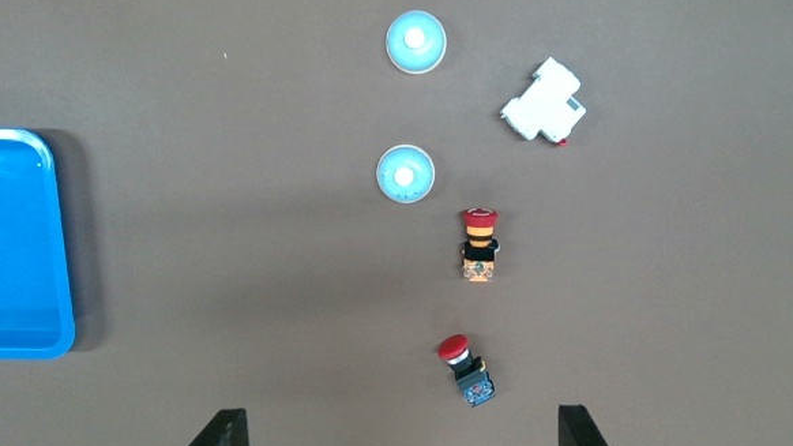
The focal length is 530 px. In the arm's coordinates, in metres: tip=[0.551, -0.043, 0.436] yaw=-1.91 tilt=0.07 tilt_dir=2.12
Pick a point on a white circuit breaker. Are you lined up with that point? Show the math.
White circuit breaker: pixel (544, 102)
Going straight down, the gripper lands at: (440, 212)
Error right in the image ≈ 0.108 m
Error up in the image ≈ 0.117 m
Image right, in the arm's axes = (cos(yaw), sin(yaw)) = (cos(-1.91), sin(-1.91)) = (-0.333, -0.943)
Image up, in the arm's axes = (-sin(yaw), cos(yaw)) = (0.943, -0.333)
Move = error right × image right + error up × image up = 0.108 × (-0.333, -0.943) + 0.117 × (0.943, -0.333) = (0.074, -0.141) m
New position = tip + move = (0.551, -0.043) + (0.074, -0.141) = (0.625, -0.184) m
Length of the move = √(0.074² + (-0.141)²) = 0.159 m
Lined up (within 0.02 m)? 0.159 ≥ 0.02, so no
